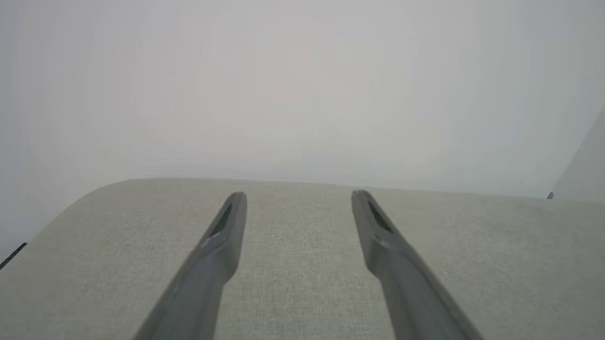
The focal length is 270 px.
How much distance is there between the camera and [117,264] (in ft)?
0.801

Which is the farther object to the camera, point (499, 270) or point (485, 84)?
point (485, 84)

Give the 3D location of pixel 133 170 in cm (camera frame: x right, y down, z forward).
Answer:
(-32.6, 0.0, 50.0)

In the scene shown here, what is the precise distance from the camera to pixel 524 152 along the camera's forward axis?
586 millimetres

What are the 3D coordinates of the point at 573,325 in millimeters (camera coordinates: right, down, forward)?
(232, 134, 219)

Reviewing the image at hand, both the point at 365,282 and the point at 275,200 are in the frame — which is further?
the point at 275,200

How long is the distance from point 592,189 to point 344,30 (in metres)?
0.742

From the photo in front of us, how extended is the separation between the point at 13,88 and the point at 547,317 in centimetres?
75.0

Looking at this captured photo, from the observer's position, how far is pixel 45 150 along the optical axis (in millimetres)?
453

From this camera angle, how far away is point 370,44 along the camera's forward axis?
43.8 cm

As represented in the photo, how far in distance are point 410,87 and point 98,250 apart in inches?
20.37

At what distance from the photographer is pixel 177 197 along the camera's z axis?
13.45 inches

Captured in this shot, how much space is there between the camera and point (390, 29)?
0.428 m

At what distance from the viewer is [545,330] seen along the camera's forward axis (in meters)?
0.215

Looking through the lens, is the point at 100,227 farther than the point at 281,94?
No

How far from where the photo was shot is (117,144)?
0.473m

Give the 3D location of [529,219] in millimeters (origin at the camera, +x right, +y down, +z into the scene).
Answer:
(299, 66, 346)

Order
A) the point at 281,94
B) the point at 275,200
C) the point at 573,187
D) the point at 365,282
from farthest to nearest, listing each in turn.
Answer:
1. the point at 573,187
2. the point at 281,94
3. the point at 275,200
4. the point at 365,282

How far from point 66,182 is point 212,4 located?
1.431ft

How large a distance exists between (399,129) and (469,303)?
355 mm

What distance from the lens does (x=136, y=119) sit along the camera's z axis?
0.457 m

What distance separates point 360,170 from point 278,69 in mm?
263

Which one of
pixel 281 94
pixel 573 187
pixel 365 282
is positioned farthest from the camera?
pixel 573 187
